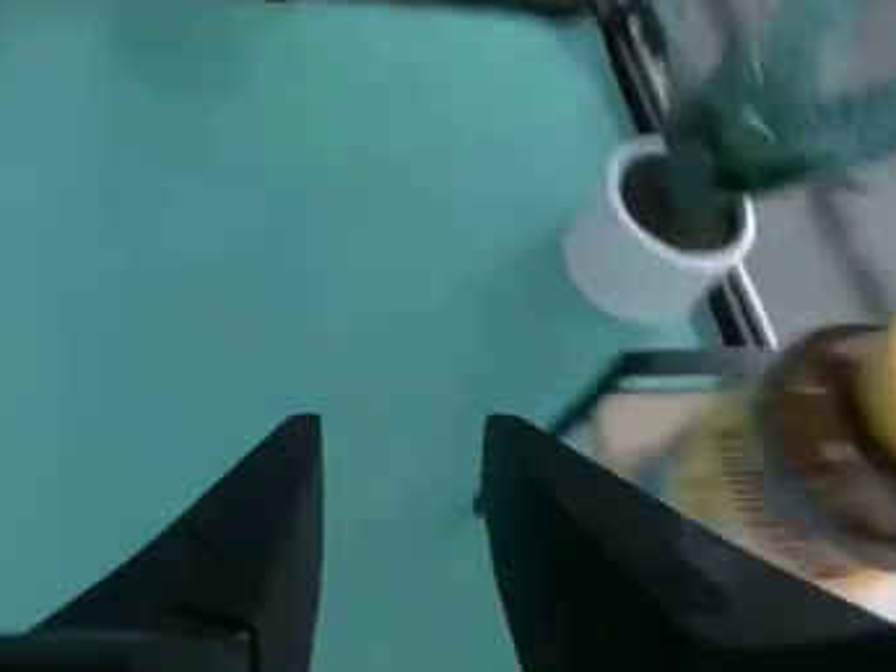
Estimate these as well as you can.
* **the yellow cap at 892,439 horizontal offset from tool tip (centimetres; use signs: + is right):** +12.1
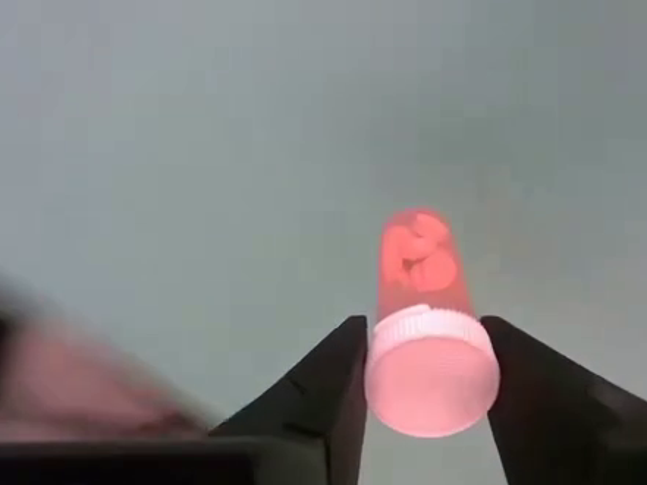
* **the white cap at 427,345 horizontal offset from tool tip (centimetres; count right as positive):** -0.4
